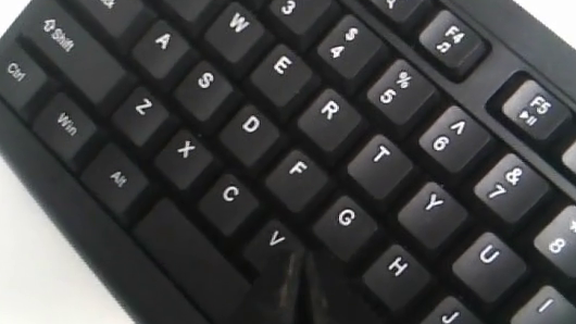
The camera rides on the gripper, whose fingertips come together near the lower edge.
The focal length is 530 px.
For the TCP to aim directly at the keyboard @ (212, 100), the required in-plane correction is 2.6 centimeters to the left and 3.7 centimeters up.
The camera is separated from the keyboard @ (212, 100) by 15.8 centimeters.
